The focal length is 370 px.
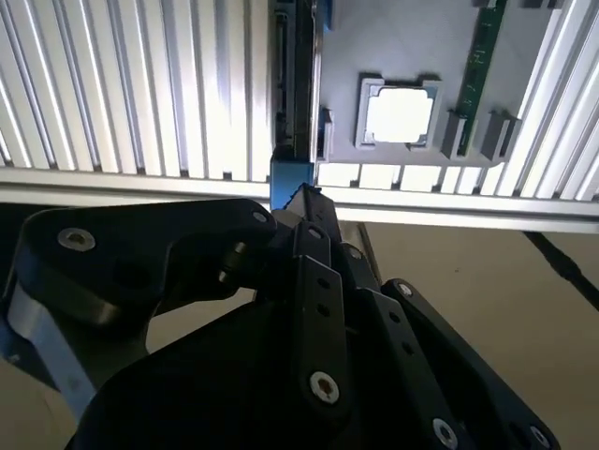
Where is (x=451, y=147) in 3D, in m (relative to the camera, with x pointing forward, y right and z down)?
(0.301, 0.125, -0.062)

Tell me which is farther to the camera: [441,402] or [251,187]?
[251,187]

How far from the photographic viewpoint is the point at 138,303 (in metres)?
0.068

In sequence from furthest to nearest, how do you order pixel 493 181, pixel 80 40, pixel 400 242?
pixel 400 242, pixel 493 181, pixel 80 40

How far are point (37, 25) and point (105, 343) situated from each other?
321 millimetres

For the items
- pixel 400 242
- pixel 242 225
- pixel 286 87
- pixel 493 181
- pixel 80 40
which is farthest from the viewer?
pixel 400 242

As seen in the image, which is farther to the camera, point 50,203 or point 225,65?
point 50,203

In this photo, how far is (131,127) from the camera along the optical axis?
0.324 m

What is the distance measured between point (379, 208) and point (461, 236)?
3.555ft

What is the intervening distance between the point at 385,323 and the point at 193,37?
27.6cm

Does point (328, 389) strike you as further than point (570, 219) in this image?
No

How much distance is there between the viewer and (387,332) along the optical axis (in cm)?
8.6

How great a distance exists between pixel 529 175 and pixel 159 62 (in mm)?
338

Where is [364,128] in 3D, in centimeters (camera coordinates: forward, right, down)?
(30.5, 5.5, -7.8)

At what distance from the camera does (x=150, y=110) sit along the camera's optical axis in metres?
0.313

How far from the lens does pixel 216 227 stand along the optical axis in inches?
3.89

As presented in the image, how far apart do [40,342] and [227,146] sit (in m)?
0.277

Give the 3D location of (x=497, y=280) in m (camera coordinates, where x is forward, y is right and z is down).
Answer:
(1.407, 0.761, 0.218)

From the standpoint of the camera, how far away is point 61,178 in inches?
13.70

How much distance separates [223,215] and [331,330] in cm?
4.5

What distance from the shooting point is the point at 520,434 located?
79mm

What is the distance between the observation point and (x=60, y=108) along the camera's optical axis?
1.038ft

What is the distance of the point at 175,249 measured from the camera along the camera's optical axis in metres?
0.089
